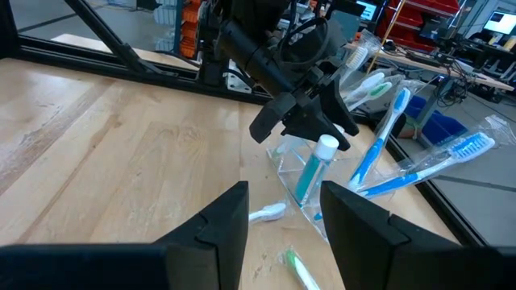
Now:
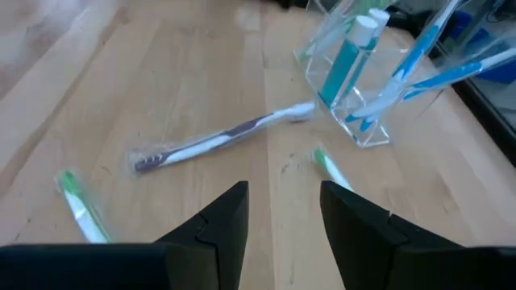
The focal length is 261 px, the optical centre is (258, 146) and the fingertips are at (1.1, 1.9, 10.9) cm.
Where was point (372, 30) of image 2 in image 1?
[330, 148]
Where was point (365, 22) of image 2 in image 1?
[326, 143]
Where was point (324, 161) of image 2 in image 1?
[294, 263]
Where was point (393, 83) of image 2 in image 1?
[352, 185]
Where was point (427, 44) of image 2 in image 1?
[377, 153]
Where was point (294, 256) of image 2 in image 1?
out of view
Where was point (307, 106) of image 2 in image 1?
[278, 206]
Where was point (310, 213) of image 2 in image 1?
out of view
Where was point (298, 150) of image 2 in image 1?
[271, 250]
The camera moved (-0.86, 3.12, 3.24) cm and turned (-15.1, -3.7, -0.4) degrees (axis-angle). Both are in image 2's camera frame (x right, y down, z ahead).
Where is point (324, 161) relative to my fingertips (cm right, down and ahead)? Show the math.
Match in image 1: (294, 263)
Lens distortion: small
With the camera's turn undone = (294, 263) rotated by (15.1, 3.7, 0.4) degrees = (307, 189)
Disparity in y = 189 − 161 = 28 px
Pixels from centre = 189 − 146 = 43 px
Depth = (focal length × move down − pixels from centre × move ahead) ÷ disparity = (261 × 3.12 − 43 × 3.24) ÷ 28 = (814.32 − 139.32) ÷ 28 = 675 ÷ 28 = 24.1 cm
Right of the camera = (x − centre x) × depth ÷ focal length = (324 − 258) × 24.1 ÷ 261 = 6.1 cm
Down from the camera = (y − centre y) × depth ÷ focal length = (161 − 146) × 24.1 ÷ 261 = 1.4 cm
From the fingertips = (right, down, depth) − fingertips = (6.1, 1.4, 24.1) − (1.1, 1.9, 10.9) = (5.0, -0.5, 13.2) cm
Between the fingers? no
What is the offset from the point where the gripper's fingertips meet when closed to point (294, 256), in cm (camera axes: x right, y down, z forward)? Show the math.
Match in image 1: out of view, so can't triangulate
Depth by eye ≈ 18.8 cm
Right of the camera = (x − centre x) × depth ÷ focal length = (294 − 258) × 18.8 ÷ 261 = 2.6 cm
Down from the camera = (y − centre y) × depth ÷ focal length = (256 − 146) × 18.8 ÷ 261 = 7.9 cm
From the fingertips = (right, down, depth) − fingertips = (2.6, 7.9, 18.8) − (1.1, 1.9, 10.9) = (1.5, 6.0, 7.9) cm
Between the fingers? no
